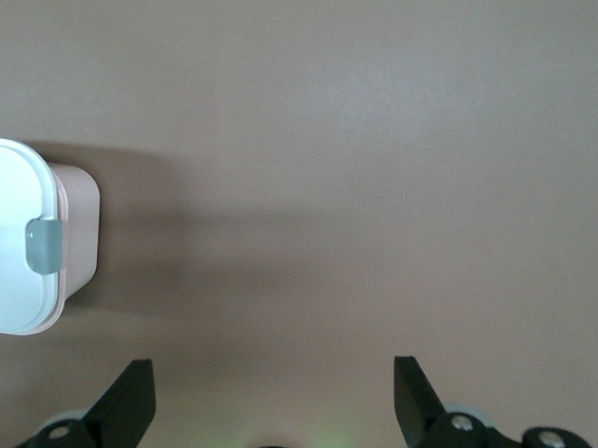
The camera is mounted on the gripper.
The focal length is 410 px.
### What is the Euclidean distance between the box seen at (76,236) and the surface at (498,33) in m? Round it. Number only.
0.66

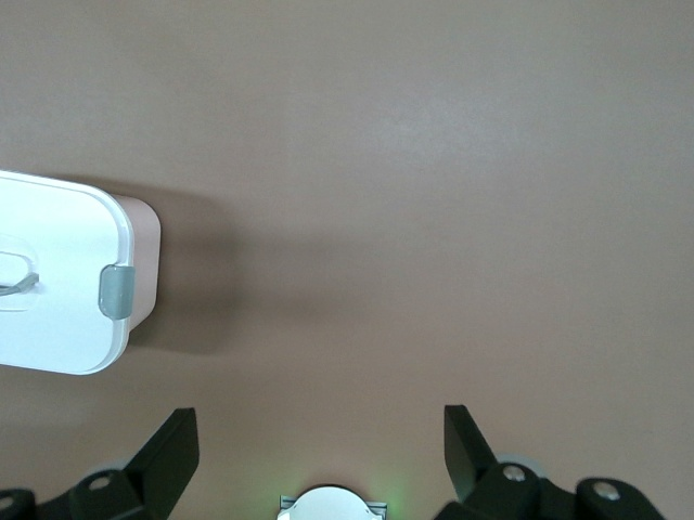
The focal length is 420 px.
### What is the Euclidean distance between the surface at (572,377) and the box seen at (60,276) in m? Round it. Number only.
0.74

